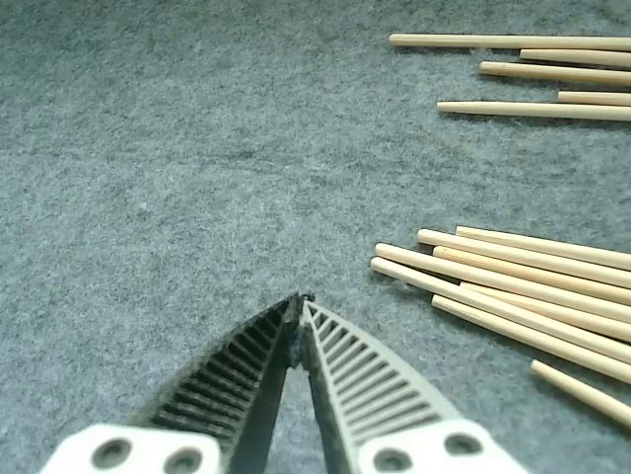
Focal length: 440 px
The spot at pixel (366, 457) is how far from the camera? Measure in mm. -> 74 millimetres
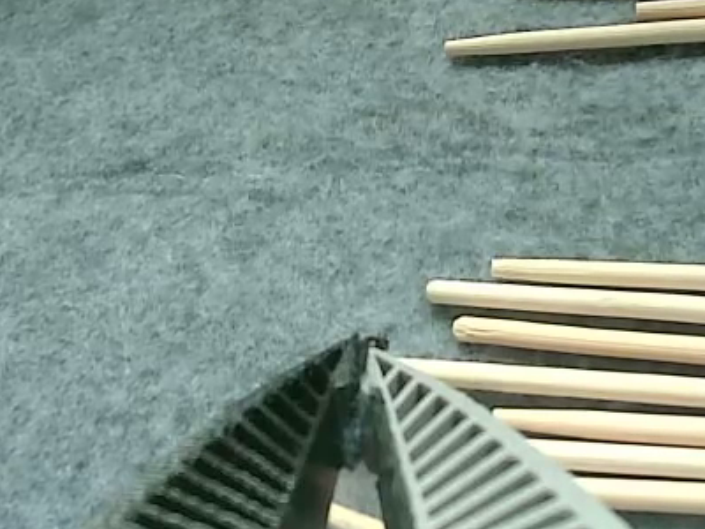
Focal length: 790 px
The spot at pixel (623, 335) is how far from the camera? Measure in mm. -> 167 millimetres
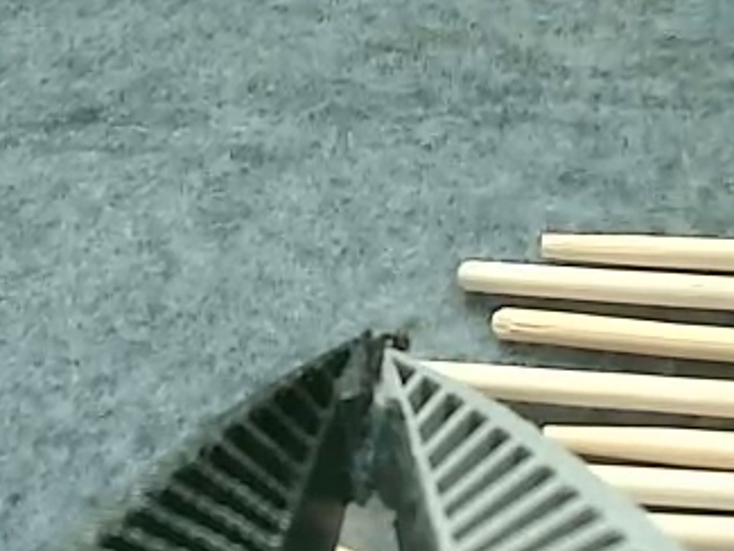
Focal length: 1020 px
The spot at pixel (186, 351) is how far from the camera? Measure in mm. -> 199 millimetres
